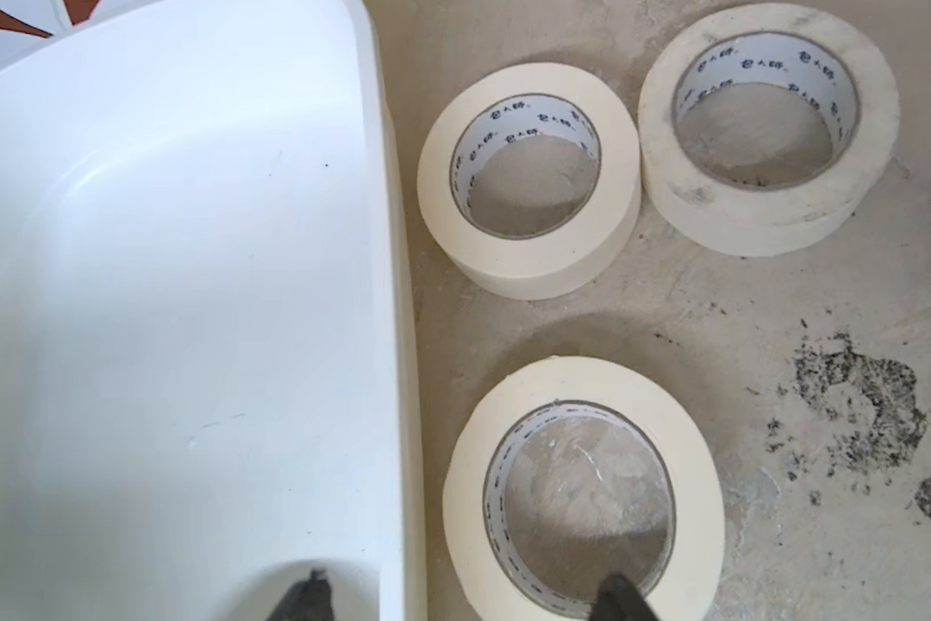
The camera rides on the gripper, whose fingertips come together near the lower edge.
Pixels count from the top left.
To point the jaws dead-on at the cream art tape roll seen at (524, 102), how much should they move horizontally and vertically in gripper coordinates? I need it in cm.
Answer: 3.6 cm right / 2.6 cm up
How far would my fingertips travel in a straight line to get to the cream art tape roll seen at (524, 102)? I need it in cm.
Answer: about 27.1 cm
